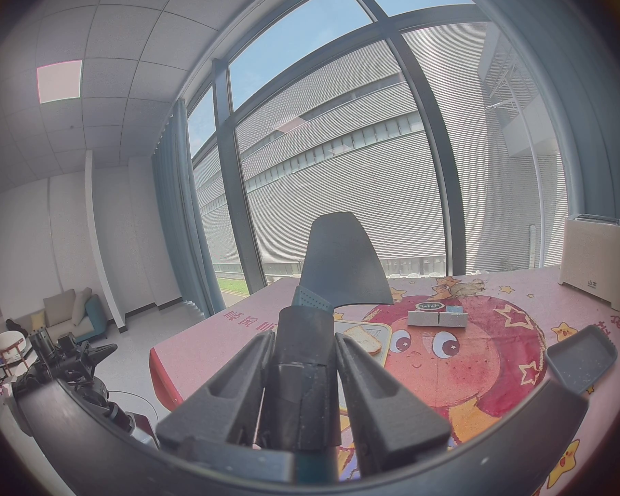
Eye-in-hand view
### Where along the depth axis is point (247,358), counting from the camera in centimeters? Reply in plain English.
The depth is 6.2 cm.

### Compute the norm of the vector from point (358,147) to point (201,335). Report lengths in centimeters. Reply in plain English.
approx 112.8 cm

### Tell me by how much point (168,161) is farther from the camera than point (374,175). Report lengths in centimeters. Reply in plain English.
Approximately 94.3 cm.

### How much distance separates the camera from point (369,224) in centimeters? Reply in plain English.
Around 101.8 cm.

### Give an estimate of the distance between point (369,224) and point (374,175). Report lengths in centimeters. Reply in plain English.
It's about 28.7 cm.

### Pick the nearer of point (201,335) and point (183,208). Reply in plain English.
That's point (201,335).

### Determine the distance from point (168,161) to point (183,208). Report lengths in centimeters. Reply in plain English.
About 90.5 cm apart.

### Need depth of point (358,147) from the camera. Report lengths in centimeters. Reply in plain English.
Somewhere near 93.0 cm.

